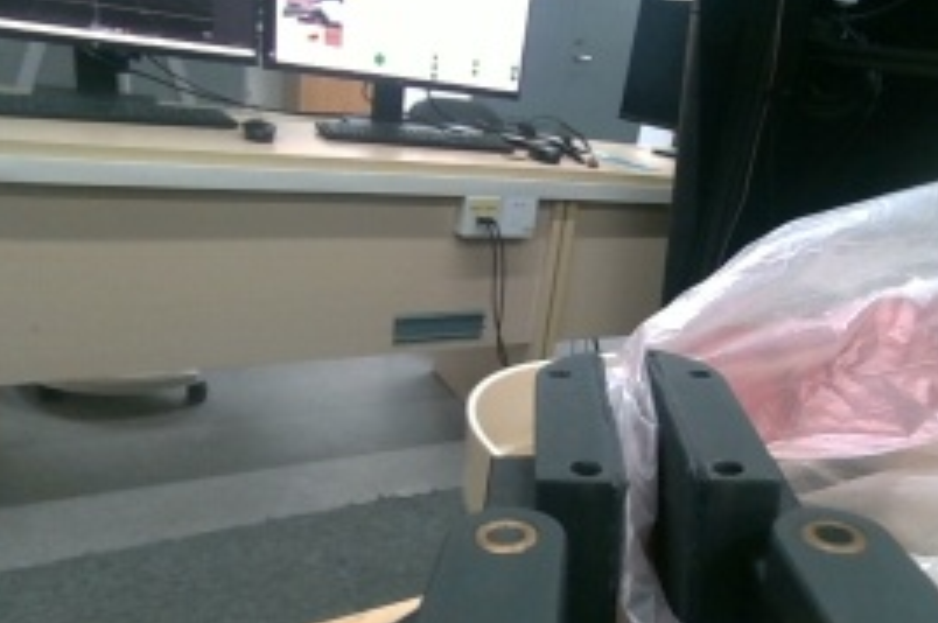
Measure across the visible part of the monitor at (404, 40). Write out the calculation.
Actual size ≈ 59.0 cm
Opposite edges: (264, 40), (523, 40)
Apparent size = 523 - 264 = 259 px
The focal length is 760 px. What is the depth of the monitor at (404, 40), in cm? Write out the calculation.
Depth = focal length * actual size / apparent size = 760 * 59.0 / 259 = 173.1 cm
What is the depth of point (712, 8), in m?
1.329
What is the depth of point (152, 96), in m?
1.669
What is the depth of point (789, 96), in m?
1.403
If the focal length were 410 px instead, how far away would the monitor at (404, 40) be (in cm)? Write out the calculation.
Depth = focal length * actual size / apparent size = 410 * 59.0 / 259 = 93.4 cm
